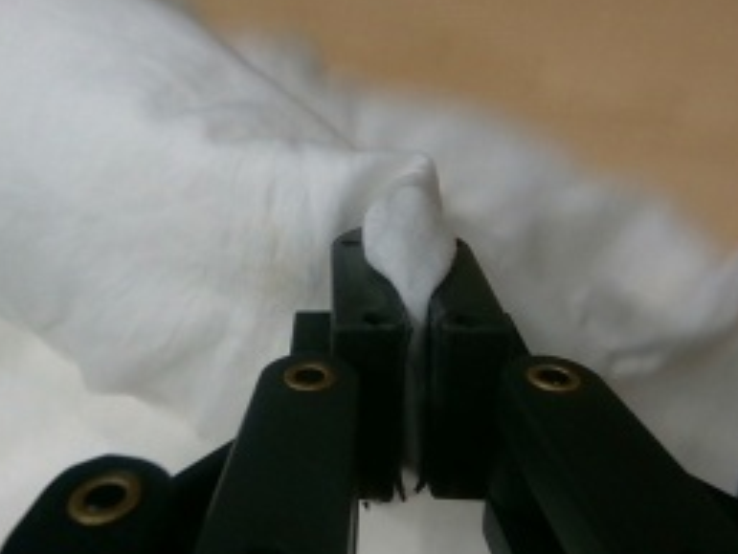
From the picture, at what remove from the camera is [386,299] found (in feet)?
0.291

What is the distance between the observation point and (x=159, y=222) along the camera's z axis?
14.8 cm

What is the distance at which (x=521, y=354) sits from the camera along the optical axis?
0.276ft

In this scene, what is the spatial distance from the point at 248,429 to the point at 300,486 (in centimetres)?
1.0

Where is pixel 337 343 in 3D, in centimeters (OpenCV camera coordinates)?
(-0.4, 0.8, 8.1)

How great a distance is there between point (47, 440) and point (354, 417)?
166 millimetres

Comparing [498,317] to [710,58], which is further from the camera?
[710,58]

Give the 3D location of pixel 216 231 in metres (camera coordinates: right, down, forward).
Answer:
(-0.036, -0.011, 0.144)

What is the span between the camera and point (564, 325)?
0.170 m

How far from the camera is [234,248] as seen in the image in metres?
0.144

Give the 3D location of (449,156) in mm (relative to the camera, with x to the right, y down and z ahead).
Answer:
(28, -42, 219)

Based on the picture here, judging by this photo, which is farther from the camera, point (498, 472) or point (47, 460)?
point (47, 460)

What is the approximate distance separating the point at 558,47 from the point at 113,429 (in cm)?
20.8

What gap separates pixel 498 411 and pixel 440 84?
0.625 ft

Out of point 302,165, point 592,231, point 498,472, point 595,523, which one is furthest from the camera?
point 592,231

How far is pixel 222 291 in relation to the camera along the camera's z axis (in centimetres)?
15.2

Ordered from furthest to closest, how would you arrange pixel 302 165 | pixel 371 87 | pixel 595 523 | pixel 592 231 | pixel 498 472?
pixel 371 87 → pixel 592 231 → pixel 302 165 → pixel 498 472 → pixel 595 523

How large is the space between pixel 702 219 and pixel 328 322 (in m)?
0.136

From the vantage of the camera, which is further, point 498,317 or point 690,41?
point 690,41

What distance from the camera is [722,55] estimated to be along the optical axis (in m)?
0.216

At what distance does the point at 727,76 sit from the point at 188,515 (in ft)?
0.723

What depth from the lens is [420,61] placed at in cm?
25.5

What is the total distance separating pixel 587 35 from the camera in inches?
9.38
